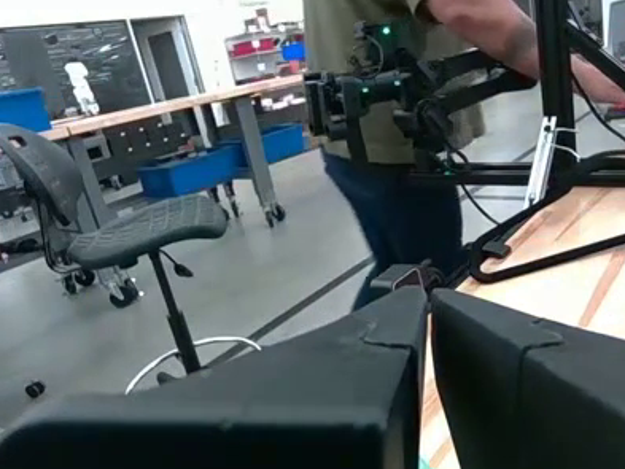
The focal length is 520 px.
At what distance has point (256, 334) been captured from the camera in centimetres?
249.5

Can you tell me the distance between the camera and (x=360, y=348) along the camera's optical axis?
7.1 centimetres

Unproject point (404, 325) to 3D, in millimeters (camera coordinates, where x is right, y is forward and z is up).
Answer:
(15, 82, -15)

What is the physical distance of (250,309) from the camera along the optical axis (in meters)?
2.756

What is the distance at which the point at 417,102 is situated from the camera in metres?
0.871

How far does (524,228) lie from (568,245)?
84mm

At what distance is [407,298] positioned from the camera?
0.100m

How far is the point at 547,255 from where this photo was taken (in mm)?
547

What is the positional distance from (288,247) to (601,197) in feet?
9.667

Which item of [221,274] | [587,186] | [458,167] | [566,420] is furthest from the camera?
[221,274]

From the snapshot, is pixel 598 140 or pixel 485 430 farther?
pixel 598 140

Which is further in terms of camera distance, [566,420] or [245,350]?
[245,350]

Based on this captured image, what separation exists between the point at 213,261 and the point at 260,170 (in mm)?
799

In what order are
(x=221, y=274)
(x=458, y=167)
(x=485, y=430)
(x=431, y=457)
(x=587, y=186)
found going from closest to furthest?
(x=485, y=430) → (x=431, y=457) → (x=587, y=186) → (x=458, y=167) → (x=221, y=274)

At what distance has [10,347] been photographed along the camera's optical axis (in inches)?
111.18

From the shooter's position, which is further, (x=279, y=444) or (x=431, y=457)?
(x=431, y=457)

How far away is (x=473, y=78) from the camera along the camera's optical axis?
839mm

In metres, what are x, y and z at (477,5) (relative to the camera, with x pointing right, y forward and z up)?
(0.253, 0.753, 0.350)

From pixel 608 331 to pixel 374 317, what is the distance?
0.391 meters

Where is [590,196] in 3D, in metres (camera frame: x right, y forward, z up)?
(0.395, 0.686, 0.054)

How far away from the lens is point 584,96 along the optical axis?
733 millimetres

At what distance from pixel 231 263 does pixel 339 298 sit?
3.607 feet

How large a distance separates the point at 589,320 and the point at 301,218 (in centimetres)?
376.1
